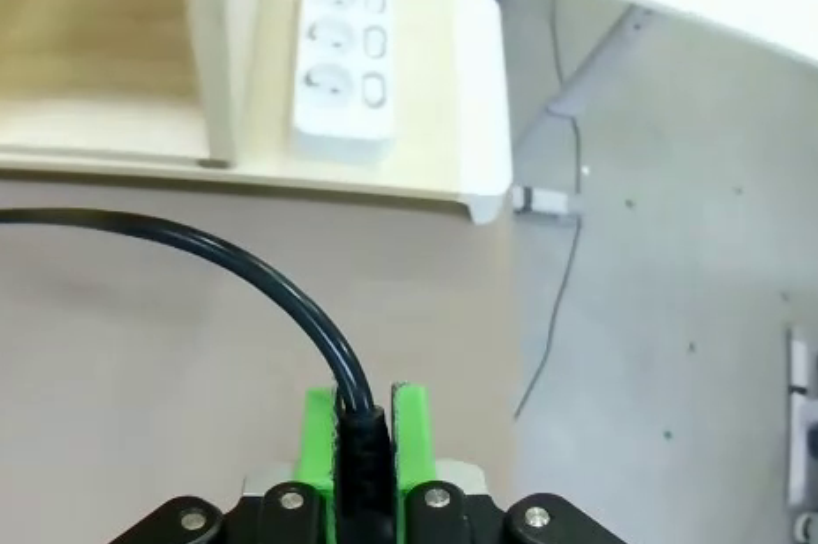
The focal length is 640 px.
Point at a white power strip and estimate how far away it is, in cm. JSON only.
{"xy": [344, 44], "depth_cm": 44.6}
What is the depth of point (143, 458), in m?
0.428
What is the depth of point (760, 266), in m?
1.620
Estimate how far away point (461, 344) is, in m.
0.484
